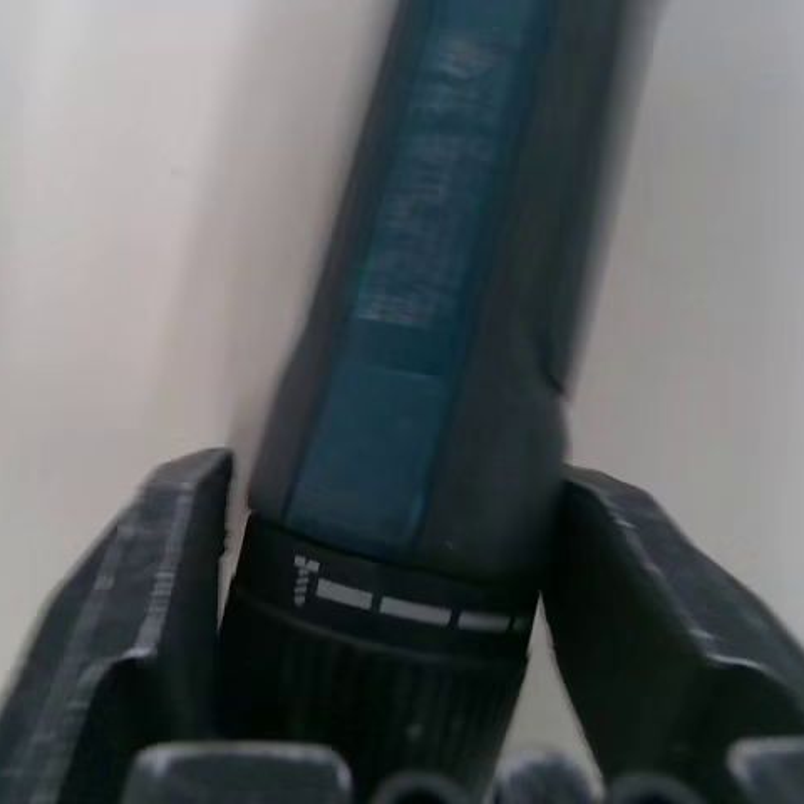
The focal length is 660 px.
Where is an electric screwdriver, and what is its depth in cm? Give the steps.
Pixel: (407, 478)
Opposite edges: (291, 355), (561, 408)
Size in pixels = √((561 - 291)² + (408 - 355)²) = 275 px
Physical size ≈ 3.2 cm
Distance = focal length · physical size / size in pixels = 660 · 3.2 / 275 = 7.7 cm
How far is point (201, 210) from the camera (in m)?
0.11
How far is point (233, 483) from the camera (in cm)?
10.4
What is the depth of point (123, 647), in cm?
5.9
